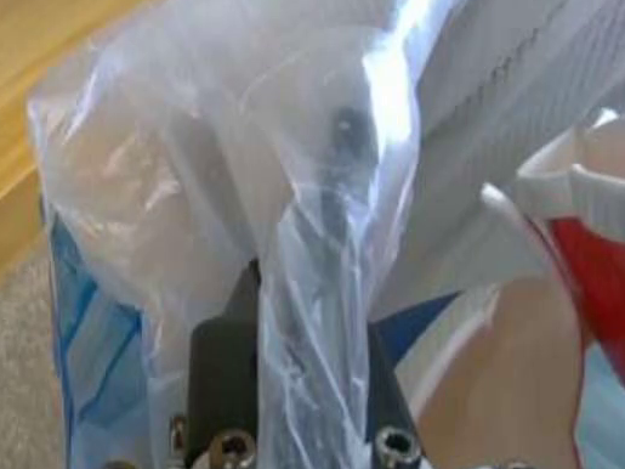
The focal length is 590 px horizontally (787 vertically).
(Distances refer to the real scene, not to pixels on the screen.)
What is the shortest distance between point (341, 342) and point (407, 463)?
19 mm

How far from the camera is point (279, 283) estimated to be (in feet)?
0.35

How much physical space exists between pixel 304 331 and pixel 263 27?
59mm

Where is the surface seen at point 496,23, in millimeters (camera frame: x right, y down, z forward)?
(53, -46, 189)

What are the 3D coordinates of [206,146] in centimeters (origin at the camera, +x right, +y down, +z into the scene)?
(-2.4, -1.5, 13.2)

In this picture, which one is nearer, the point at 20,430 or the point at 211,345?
the point at 211,345

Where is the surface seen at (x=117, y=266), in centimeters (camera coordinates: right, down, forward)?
(-4.6, 0.5, 13.4)

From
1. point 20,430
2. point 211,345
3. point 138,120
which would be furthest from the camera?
point 20,430

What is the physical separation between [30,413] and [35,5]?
25.1 centimetres

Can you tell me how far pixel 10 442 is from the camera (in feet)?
1.32

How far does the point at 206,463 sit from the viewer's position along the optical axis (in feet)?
0.31

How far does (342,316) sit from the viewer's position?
108 millimetres

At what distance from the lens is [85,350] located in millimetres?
145

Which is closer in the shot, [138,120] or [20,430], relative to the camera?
[138,120]

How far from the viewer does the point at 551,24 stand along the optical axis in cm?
19.8

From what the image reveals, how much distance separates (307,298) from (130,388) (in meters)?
0.06

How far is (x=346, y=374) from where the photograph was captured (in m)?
0.10

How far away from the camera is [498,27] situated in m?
0.19

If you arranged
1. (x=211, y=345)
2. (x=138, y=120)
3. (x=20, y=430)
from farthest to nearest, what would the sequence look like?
(x=20, y=430) → (x=138, y=120) → (x=211, y=345)

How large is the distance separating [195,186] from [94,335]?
0.04m

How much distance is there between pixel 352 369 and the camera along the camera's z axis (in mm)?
105
